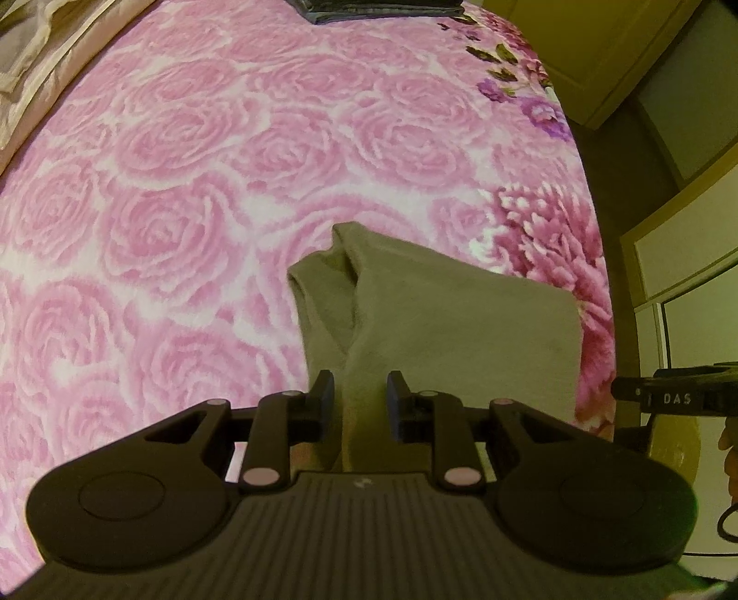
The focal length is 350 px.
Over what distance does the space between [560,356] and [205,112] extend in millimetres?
408

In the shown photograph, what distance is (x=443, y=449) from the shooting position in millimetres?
69

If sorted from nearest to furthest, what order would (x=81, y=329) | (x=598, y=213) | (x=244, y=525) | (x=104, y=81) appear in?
(x=244, y=525)
(x=81, y=329)
(x=104, y=81)
(x=598, y=213)

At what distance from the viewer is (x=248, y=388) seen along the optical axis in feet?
0.72

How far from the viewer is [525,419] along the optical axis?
0.08 meters

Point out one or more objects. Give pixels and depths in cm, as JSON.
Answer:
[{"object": "pink rose-patterned blanket", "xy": [184, 184], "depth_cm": 26.8}, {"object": "folded olive-green garment", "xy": [461, 333], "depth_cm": 21.9}]

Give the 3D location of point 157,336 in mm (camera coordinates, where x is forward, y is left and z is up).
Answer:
(221, 152, -31)

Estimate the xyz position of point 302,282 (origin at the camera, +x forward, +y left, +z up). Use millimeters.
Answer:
(224, 39, 8)

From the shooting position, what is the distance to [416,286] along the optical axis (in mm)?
218

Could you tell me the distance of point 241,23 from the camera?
0.39m

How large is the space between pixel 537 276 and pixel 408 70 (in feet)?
1.01

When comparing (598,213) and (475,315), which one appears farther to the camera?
(598,213)

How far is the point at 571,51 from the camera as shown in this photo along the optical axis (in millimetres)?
1079

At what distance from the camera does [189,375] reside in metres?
0.22

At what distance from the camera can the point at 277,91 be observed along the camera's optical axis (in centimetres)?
32.8

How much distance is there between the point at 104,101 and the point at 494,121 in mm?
502

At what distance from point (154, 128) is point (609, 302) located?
521 mm

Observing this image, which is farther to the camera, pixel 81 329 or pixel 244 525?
pixel 81 329
